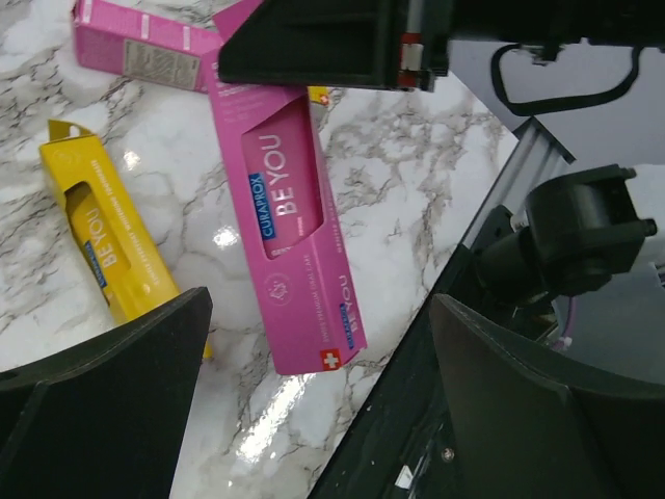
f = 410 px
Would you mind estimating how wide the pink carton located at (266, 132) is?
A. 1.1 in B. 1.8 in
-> B.
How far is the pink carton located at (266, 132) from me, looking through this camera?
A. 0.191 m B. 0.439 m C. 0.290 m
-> A.
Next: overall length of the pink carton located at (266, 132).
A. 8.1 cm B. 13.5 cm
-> B.
